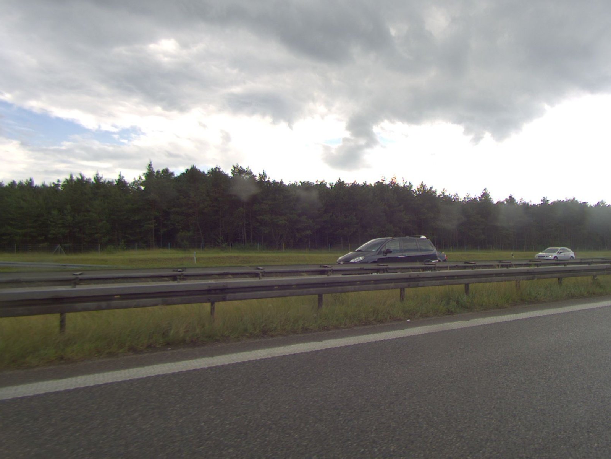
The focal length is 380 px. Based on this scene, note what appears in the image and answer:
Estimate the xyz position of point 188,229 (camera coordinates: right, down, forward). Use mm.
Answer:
(-15089, -42, 50163)

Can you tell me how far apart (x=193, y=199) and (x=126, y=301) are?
5072 cm

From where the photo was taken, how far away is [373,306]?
6.93 meters

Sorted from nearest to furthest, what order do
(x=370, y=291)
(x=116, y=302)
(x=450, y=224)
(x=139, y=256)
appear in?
(x=116, y=302)
(x=370, y=291)
(x=139, y=256)
(x=450, y=224)

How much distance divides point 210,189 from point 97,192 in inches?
587

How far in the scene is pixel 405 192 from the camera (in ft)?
223

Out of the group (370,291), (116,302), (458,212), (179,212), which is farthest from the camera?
(458,212)

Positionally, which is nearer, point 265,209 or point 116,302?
point 116,302

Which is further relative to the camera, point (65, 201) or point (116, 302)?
point (65, 201)

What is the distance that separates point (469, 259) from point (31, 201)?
156 feet

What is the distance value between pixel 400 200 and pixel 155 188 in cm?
4042

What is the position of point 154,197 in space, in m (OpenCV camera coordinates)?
(-20.92, -4.28, 54.14)

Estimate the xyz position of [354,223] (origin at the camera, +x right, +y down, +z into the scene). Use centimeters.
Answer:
(777, -94, 5817)

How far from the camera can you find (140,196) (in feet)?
175

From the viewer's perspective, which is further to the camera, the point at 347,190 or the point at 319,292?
the point at 347,190

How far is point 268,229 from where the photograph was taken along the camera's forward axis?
189ft

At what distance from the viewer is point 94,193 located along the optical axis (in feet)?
169

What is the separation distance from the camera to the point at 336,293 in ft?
26.6

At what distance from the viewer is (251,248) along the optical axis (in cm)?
4943

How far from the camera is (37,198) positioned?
46.0 meters

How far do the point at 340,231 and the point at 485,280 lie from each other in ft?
153

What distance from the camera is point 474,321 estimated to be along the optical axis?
631 centimetres

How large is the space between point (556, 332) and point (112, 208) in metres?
53.9
